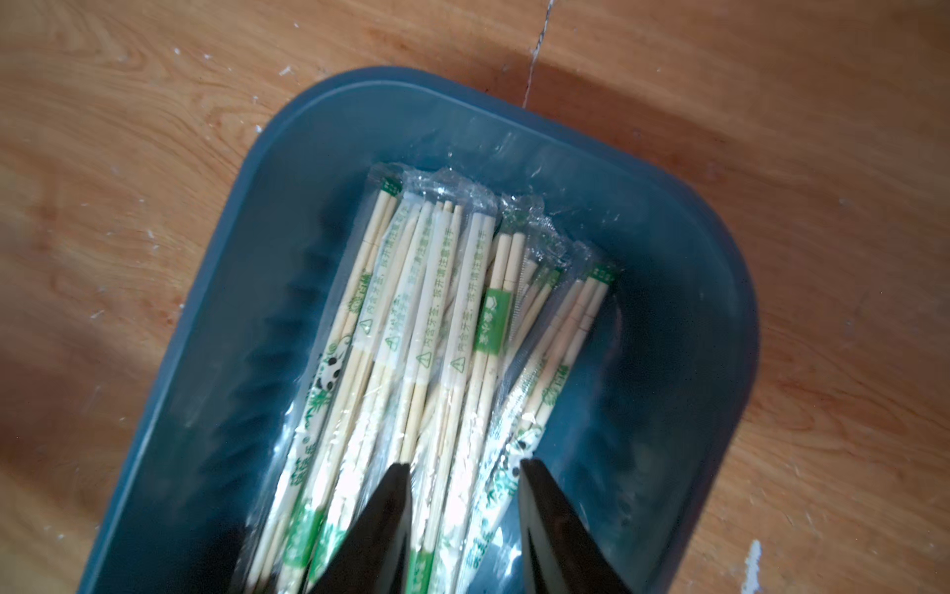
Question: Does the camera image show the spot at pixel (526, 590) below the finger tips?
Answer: Yes.

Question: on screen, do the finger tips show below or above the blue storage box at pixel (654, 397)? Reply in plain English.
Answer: In the image, the finger tips are below the blue storage box at pixel (654, 397).

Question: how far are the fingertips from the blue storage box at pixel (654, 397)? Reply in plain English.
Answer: Straight-line range from the fingertips to the blue storage box at pixel (654, 397): 76 mm.

